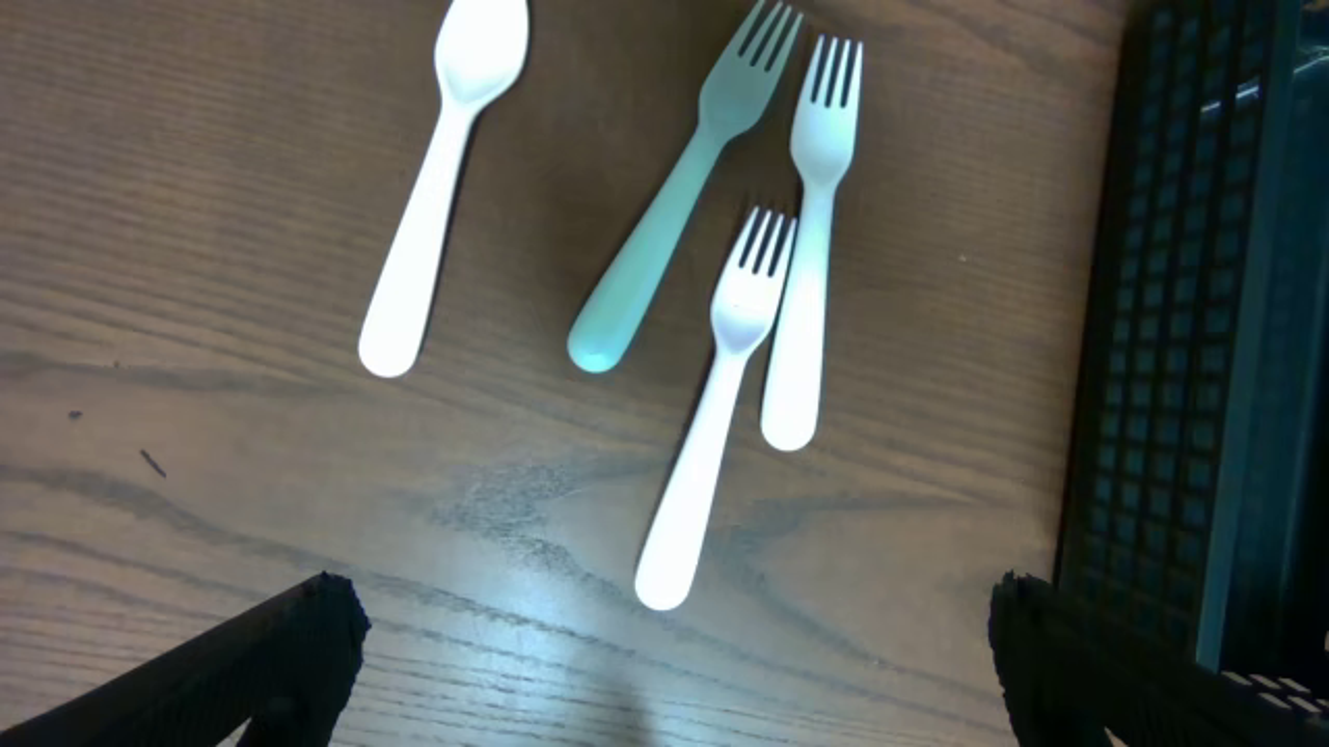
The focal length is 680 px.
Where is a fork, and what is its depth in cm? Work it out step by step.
Pixel: (744, 303)
Edges: (658, 609), (771, 212)
Span in pixels = √((771 - 658)² + (609 - 212)²) = 413 px
True span ≈ 16.4 cm
Depth = focal length × true span / span in pixels = 680 × 16.4 / 413 = 27.0 cm
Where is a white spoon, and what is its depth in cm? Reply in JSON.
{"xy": [478, 32], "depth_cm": 25.7}
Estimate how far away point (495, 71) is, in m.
0.258
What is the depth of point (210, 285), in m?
0.257
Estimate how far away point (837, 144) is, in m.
0.268
